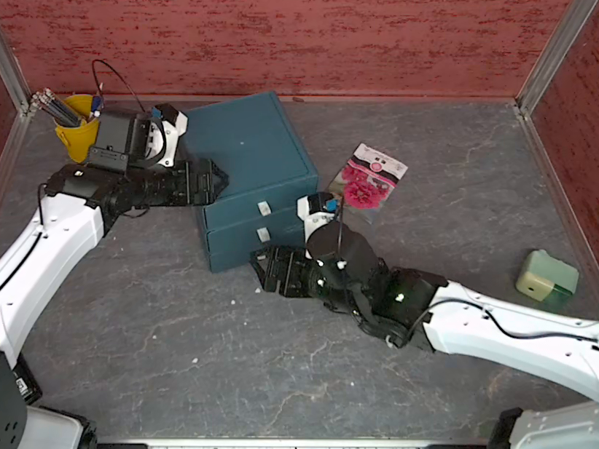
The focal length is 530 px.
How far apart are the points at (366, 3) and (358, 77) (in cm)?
19.8
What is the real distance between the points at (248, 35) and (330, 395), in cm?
71.4
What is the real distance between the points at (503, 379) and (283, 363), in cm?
35.2
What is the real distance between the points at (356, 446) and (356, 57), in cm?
75.9
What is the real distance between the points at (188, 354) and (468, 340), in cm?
48.4
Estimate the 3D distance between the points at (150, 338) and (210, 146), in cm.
33.7
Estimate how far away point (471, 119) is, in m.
1.203
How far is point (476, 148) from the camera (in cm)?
115.1
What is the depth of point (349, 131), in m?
1.175
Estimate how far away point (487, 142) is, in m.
1.167
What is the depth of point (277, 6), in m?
1.070
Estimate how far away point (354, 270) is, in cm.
60.4
